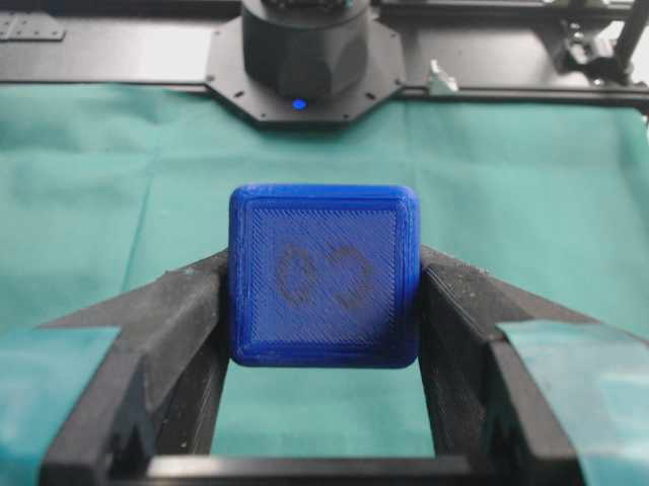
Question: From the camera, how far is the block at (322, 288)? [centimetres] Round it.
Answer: 16 centimetres.

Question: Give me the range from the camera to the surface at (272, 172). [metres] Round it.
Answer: 0.59 metres.

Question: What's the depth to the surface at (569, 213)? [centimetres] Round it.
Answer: 57 centimetres.

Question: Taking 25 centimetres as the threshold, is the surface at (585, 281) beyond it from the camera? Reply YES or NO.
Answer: YES.

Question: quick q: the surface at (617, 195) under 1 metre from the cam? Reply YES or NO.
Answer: YES.

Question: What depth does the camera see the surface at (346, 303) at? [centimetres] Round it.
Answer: 16 centimetres.

